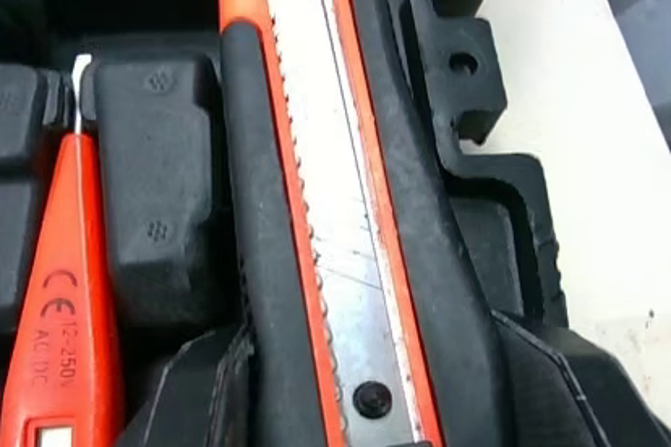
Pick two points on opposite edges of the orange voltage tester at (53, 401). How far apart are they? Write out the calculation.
True size ≈ 1.7 cm
Opposite edges: (3, 394), (123, 413)
Apparent size = √((123 − 3)² + (413 − 394)²) = 121 px
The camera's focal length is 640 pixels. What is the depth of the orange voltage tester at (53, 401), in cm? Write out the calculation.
Depth = focal length × true size / apparent size = 640 × 1.7 / 121 = 9.0 cm
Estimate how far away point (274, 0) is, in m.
0.110
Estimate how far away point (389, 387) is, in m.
0.086
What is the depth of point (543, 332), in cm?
8.4
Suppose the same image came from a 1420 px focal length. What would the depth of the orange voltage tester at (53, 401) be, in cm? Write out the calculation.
Depth = focal length × true size / apparent size = 1420 × 1.7 / 121 = 20.0 cm
